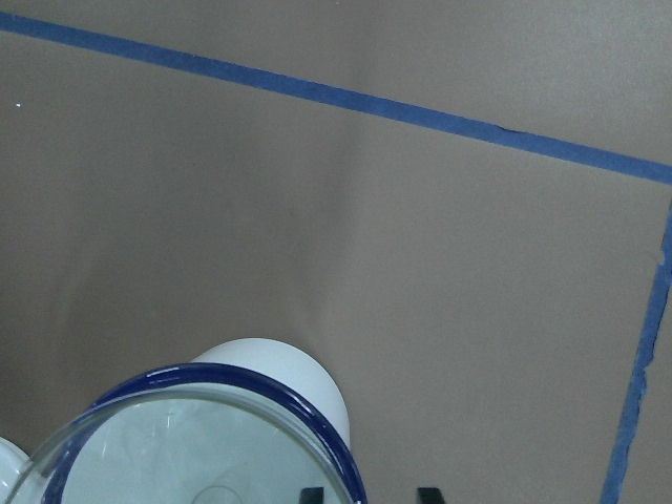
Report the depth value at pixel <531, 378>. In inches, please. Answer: ~10.0 in
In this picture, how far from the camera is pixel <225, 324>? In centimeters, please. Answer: ~25.9 cm
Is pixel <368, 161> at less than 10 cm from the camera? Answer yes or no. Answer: no
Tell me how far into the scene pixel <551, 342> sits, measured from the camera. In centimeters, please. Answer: ~25.5 cm
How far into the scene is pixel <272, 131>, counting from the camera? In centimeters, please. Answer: ~26.0 cm
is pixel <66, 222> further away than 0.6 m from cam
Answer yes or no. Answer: no
